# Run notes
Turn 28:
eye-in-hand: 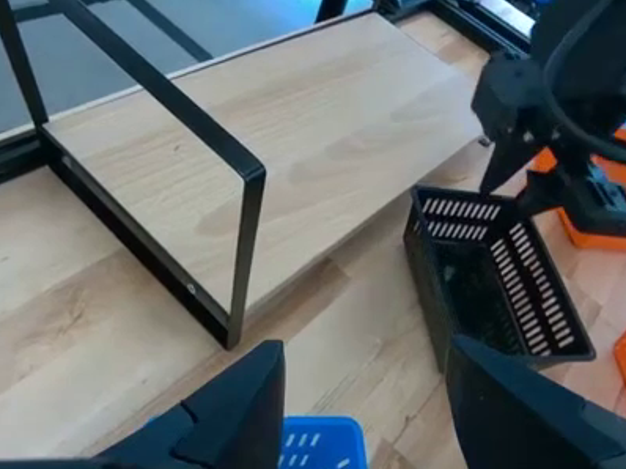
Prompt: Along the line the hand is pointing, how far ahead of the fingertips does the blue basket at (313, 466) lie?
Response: ~15.0 cm

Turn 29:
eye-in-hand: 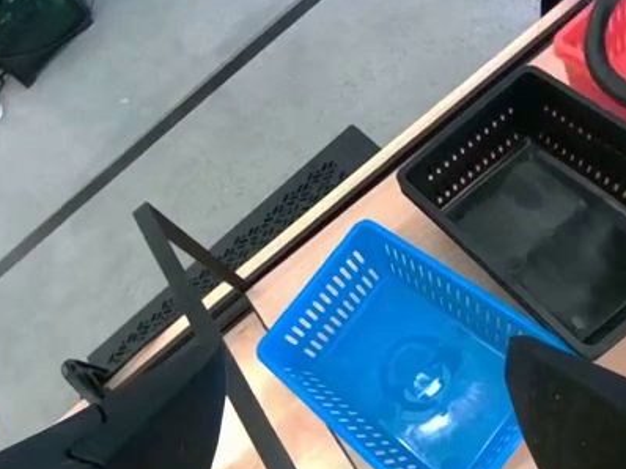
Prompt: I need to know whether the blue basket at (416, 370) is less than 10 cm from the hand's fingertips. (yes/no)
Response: no

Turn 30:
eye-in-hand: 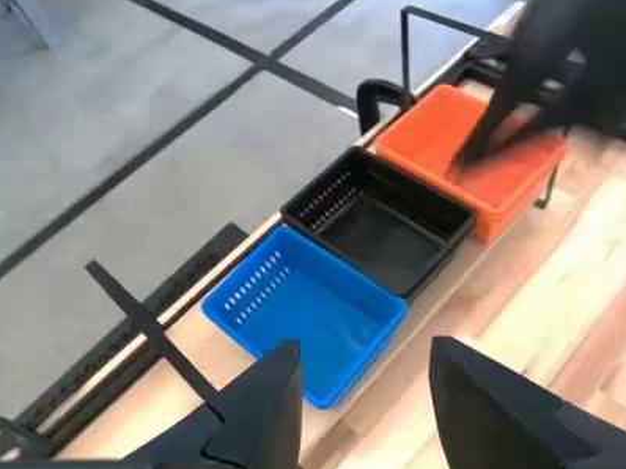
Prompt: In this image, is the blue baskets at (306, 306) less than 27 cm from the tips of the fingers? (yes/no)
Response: no

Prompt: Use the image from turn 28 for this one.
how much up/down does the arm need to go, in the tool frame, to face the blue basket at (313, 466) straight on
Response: down: 15.7 cm

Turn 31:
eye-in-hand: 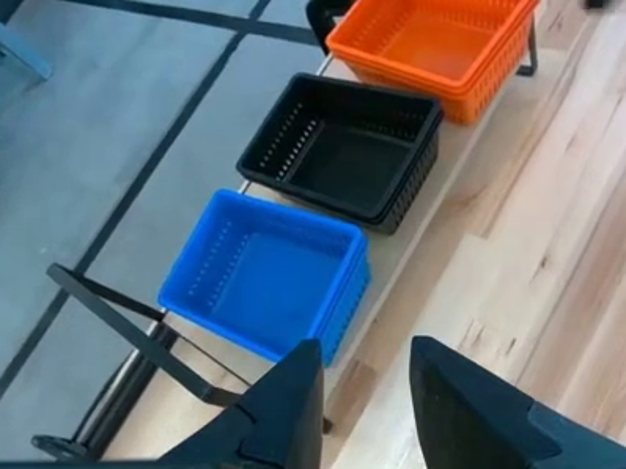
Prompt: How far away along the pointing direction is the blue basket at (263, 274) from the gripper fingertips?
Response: ~34.9 cm

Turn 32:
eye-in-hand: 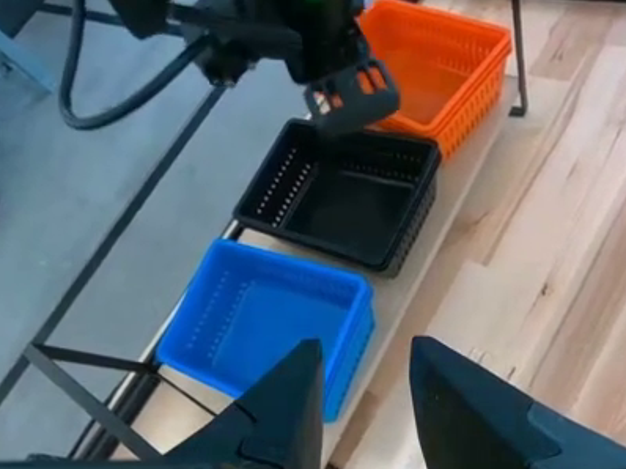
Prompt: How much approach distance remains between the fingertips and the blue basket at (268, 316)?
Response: ~32.5 cm

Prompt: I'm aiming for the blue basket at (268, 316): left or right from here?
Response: left

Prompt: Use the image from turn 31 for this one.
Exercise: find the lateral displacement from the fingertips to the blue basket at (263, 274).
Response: left: 6.2 cm

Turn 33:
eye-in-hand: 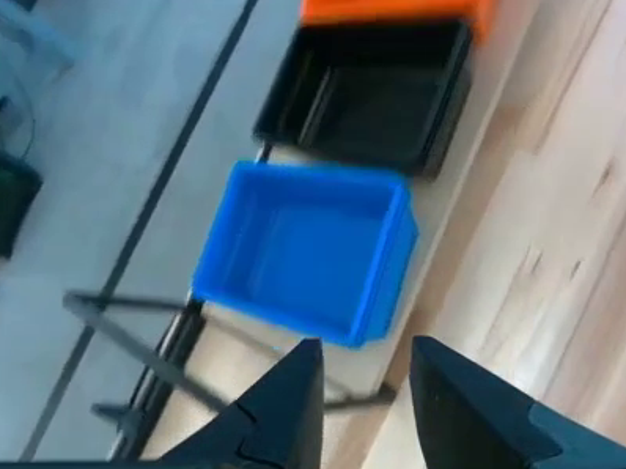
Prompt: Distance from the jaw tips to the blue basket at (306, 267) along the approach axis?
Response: ~30.7 cm

